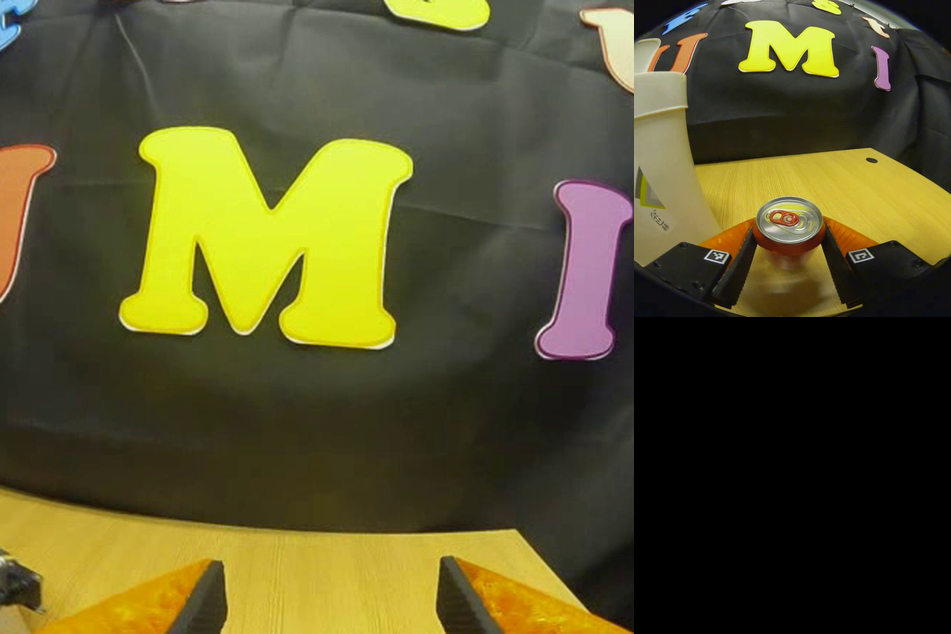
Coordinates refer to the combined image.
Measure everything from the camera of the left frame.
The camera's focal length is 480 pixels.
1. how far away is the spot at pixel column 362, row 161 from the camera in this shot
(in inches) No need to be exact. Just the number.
24
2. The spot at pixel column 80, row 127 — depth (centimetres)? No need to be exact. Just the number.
59
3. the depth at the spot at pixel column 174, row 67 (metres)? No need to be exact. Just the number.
0.60
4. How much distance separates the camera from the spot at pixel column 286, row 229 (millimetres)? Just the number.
618
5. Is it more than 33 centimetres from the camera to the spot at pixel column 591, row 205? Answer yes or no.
Yes
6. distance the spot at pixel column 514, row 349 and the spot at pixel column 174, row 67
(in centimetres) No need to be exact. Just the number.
73
